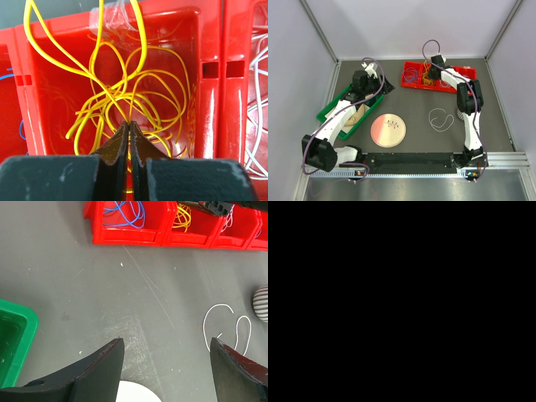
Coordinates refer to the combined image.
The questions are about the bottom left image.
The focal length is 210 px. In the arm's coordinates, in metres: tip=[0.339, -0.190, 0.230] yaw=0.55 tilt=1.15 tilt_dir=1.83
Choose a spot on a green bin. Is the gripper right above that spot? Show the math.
Green bin: at (25, 328)
Spot straight below the gripper: (92, 351)
Gap right in the image ≈ -0.090 m
Gap up in the image ≈ 0.022 m
Image right, in the arm's axes = (cos(yaw), sin(yaw)) = (cos(0.55), sin(0.55)) = (0.853, 0.523)
Image up, in the arm's axes = (-sin(yaw), cos(yaw)) = (-0.523, 0.853)
Move = gap right × image right + gap up × image up = -0.090 × (0.853, 0.523) + 0.022 × (-0.523, 0.853) = (-0.088, -0.028) m
Goal = tip + move = (0.339, -0.190) + (-0.088, -0.028) = (0.251, -0.218) m
Distance to move = √((-0.088)² + (-0.028)²) = 0.092 m
Lined up (within 0.02 m)? 0.092 ≥ 0.02, so no
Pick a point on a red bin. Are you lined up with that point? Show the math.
Red bin: at (129, 236)
Spot straight below the gripper: (92, 351)
Gap right in the image ≈ 0.034 m
Gap up in the image ≈ 0.178 m
Image right, in the arm's axes = (cos(yaw), sin(yaw)) = (cos(0.55), sin(0.55)) = (0.853, 0.523)
Image up, in the arm's axes = (-sin(yaw), cos(yaw)) = (-0.523, 0.853)
Move = gap right × image right + gap up × image up = 0.034 × (0.853, 0.523) + 0.178 × (-0.523, 0.853) = (-0.064, 0.170) m
Goal = tip + move = (0.339, -0.190) + (-0.064, 0.170) = (0.275, -0.020) m
Distance to move = √((-0.064)² + 0.170²) = 0.182 m
Lined up (within 0.02 m)? 0.182 ≥ 0.02, so no
